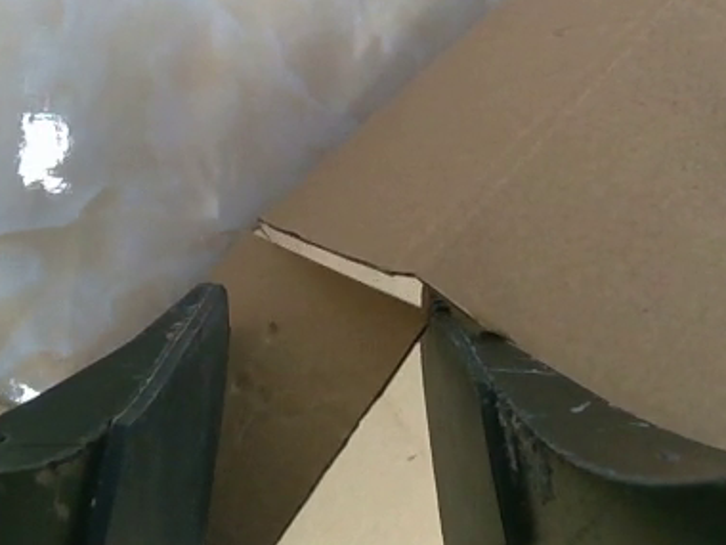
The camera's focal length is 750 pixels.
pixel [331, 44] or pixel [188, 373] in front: pixel [188, 373]
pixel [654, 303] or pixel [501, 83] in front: pixel [654, 303]
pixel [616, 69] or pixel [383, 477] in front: pixel [616, 69]
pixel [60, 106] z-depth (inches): 5.7
